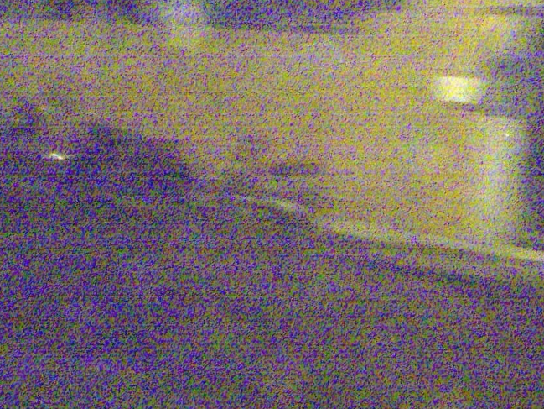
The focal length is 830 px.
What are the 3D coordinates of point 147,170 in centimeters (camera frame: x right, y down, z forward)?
(-181, -47, 1176)

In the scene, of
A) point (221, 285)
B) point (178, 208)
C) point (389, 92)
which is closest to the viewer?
point (221, 285)

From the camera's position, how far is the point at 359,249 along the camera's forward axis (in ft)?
33.1

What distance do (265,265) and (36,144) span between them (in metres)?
5.99

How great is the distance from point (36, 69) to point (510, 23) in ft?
25.6

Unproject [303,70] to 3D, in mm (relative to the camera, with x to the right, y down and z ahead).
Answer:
(426, -1787, 11407)

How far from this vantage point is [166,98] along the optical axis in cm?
1249

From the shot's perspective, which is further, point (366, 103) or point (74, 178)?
point (74, 178)

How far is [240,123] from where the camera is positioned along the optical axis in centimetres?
1185

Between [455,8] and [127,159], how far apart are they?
4.92m

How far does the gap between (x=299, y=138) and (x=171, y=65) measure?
8.13ft

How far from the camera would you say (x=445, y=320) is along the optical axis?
7.12 meters

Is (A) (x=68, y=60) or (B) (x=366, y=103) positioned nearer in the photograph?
(B) (x=366, y=103)

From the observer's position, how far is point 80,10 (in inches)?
522

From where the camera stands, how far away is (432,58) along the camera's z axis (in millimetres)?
10415

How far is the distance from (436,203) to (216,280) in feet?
13.2

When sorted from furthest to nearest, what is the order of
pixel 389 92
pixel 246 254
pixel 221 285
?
1. pixel 389 92
2. pixel 246 254
3. pixel 221 285

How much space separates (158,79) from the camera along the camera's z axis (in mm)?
12537

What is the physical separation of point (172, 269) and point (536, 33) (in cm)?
520

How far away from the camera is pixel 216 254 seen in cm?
870

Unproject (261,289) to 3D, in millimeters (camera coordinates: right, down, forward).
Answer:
(-104, 712, 7427)

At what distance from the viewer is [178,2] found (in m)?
12.3

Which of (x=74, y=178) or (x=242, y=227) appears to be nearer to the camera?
(x=242, y=227)
